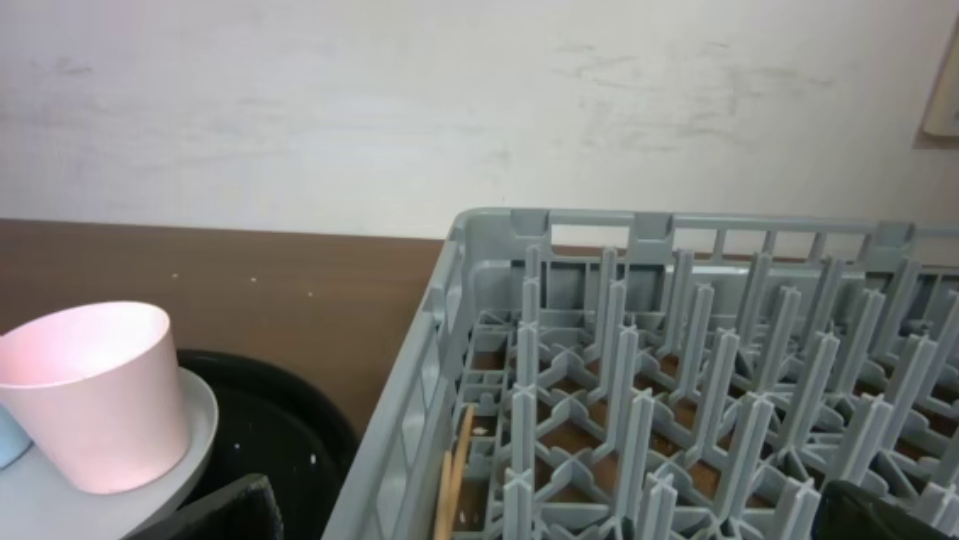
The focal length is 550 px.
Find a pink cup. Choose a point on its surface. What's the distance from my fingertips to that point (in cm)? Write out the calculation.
Where the fingertips would meet: pixel (537, 505), depth: about 9.5 cm
Pink cup: pixel (89, 359), depth: about 30.1 cm
Forward = object depth - fingertip depth = 30.1 - 9.5 = 20.6 cm
Right of the fingertips: about -24.8 cm
Down from the fingertips: about -0.4 cm
Straight-line distance = sqrt(forward^2 + right^2 + down^2) = sqrt(20.6^2 + (-24.8)^2 + (-0.4)^2) = 32.2 cm
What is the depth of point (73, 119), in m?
0.597
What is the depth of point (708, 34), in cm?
51.7
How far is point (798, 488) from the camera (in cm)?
20.5
